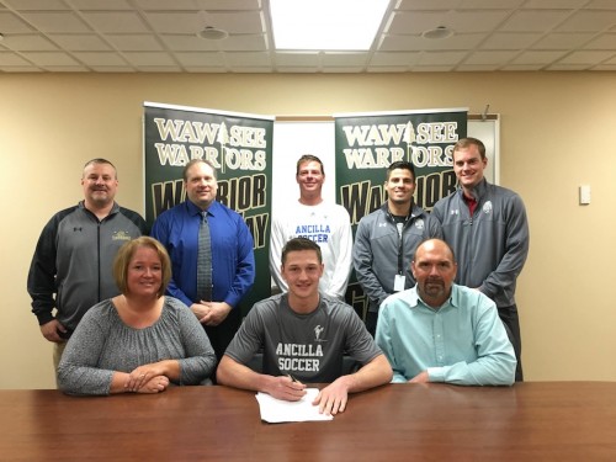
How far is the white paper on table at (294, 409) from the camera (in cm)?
173.0
